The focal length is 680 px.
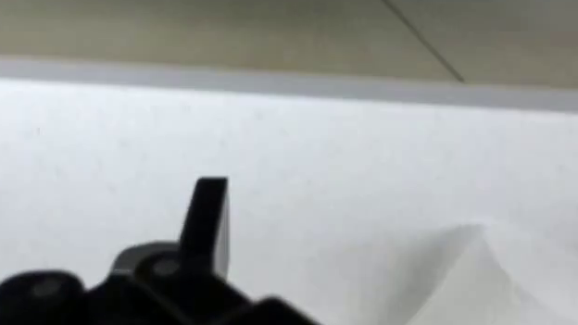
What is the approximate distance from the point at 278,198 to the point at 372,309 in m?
0.080

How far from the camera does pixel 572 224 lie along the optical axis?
336mm

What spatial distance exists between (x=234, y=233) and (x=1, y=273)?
123 millimetres

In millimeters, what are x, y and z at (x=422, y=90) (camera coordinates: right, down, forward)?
(65, -35, 331)

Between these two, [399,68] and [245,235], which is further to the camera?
[399,68]

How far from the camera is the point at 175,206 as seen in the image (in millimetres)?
335

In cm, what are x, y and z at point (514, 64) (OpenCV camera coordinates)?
(15.0, -6.6, 45.0)

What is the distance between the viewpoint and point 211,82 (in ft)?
1.065

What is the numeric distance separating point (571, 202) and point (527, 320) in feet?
0.214

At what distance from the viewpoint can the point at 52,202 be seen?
0.335m

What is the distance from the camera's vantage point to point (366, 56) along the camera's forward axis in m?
0.438

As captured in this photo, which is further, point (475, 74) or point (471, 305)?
point (475, 74)

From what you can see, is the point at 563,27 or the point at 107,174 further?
the point at 563,27

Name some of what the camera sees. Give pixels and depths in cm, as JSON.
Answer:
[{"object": "wiper", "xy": [478, 299], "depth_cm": 34.9}]

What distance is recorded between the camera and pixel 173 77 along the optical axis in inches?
12.89

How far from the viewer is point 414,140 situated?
319 millimetres

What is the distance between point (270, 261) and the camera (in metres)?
0.346
